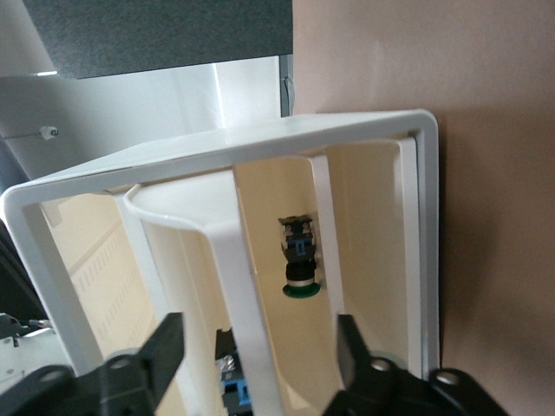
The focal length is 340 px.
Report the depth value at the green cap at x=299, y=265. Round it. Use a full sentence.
Seen from the camera, the green cap at x=299, y=265 lies at a depth of 33 cm.
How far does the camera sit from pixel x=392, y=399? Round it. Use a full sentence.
The distance between the camera and pixel x=392, y=399 comes out to 10 cm.
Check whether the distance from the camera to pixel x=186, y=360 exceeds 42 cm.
Nope.
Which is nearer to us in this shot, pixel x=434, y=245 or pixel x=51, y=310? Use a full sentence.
Between pixel x=434, y=245 and pixel x=51, y=310, the one closer to the camera is pixel x=51, y=310.
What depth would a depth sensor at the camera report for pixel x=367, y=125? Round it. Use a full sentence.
Seen from the camera, pixel x=367, y=125 lies at a depth of 23 cm.
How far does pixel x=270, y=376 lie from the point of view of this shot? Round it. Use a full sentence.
From the lens, pixel x=270, y=376 is about 15 cm away.
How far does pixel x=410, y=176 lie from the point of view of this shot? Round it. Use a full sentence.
From the look of it, pixel x=410, y=176 is 25 cm from the camera.
